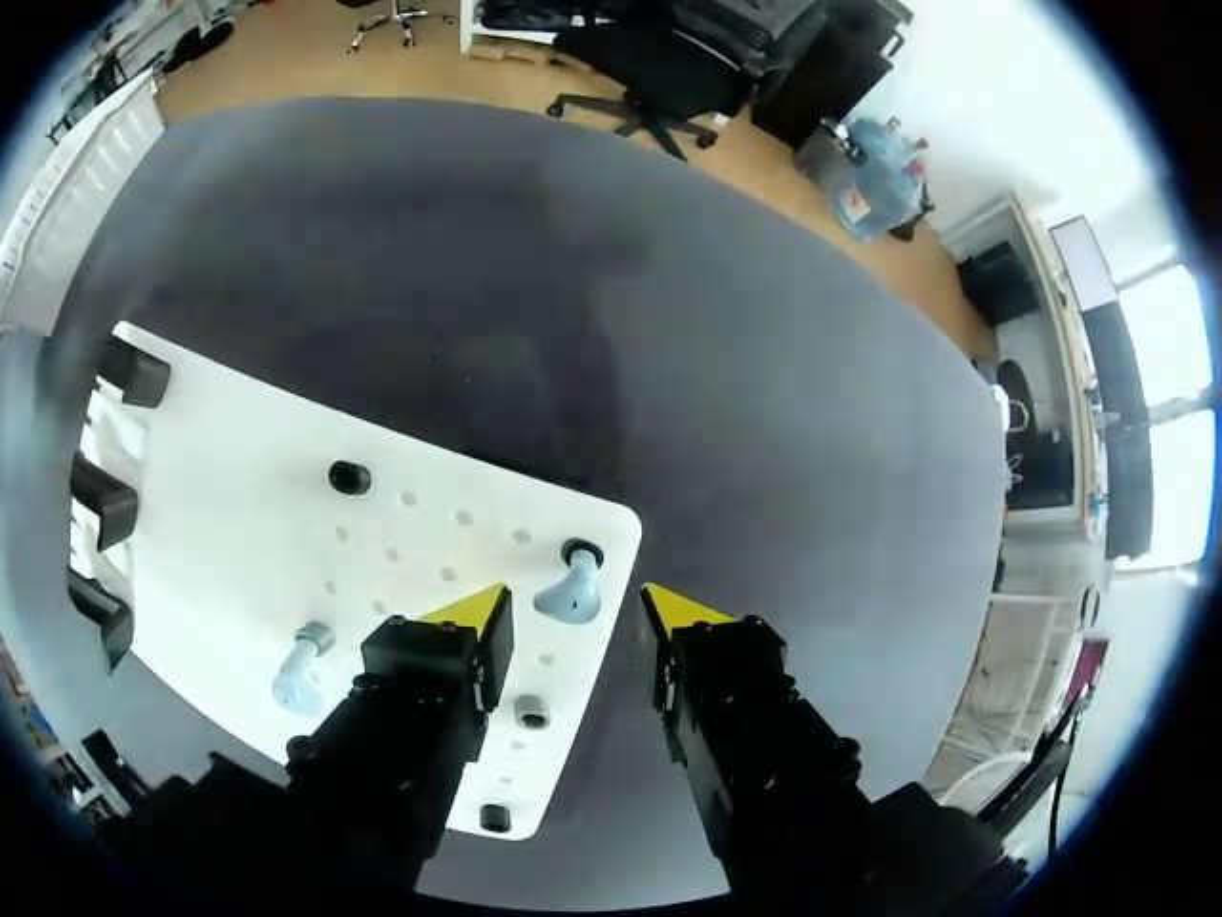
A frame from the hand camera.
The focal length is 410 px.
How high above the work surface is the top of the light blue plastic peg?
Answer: The top of the light blue plastic peg is 1.5 in above the work surface.
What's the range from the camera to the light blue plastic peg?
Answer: Looking through the camera, the light blue plastic peg is about 4.0 in away.
